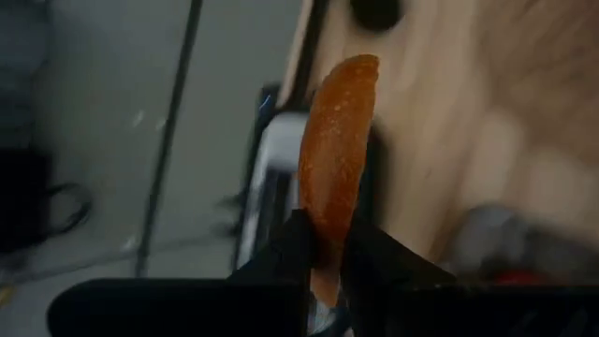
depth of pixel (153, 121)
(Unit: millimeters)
1642 mm
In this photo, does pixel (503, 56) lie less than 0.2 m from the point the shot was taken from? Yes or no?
no
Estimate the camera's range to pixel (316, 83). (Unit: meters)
0.466 m
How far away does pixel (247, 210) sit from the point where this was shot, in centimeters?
30.2 cm
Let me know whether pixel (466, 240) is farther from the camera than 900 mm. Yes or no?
no
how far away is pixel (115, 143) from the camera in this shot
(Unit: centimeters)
173.3 cm
